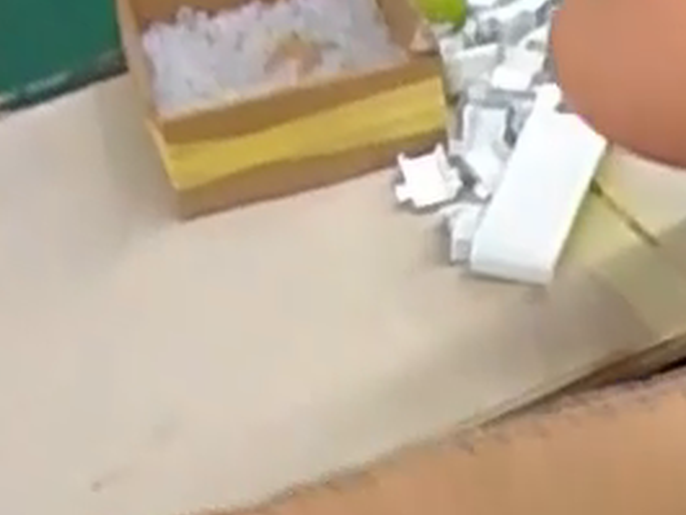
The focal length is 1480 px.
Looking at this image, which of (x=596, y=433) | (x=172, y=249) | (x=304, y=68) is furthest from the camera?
(x=304, y=68)

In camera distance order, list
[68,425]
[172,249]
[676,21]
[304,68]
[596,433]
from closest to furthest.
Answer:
[596,433] → [676,21] → [68,425] → [172,249] → [304,68]

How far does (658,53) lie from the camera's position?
1.609 ft

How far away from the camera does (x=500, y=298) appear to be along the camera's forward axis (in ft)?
2.097

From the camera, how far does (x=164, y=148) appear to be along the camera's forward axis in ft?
2.266

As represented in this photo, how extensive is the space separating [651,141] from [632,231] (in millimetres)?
153

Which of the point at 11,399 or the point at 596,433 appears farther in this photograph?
the point at 11,399

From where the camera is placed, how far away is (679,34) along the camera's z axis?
48.6 centimetres

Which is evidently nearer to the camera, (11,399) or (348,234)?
(11,399)

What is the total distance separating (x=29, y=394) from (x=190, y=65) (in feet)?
0.786

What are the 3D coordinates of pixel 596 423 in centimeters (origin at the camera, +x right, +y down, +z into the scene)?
(5.4, 3.5, 31.5)

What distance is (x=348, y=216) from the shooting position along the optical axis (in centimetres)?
70.0

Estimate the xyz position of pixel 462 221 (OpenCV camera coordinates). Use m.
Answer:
(0.054, -0.016, 0.671)

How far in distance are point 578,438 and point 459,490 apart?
0.029 m

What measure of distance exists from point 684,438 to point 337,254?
37.3 centimetres

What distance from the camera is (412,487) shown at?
0.325m

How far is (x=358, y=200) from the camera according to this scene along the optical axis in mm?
704

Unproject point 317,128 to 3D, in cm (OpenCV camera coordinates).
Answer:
(-1.2, -6.1, 69.2)

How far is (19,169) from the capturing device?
2.533 feet

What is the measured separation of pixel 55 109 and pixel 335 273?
220 millimetres

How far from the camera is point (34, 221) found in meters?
0.738

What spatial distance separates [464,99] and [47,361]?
242mm

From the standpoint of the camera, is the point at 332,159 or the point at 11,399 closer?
the point at 11,399
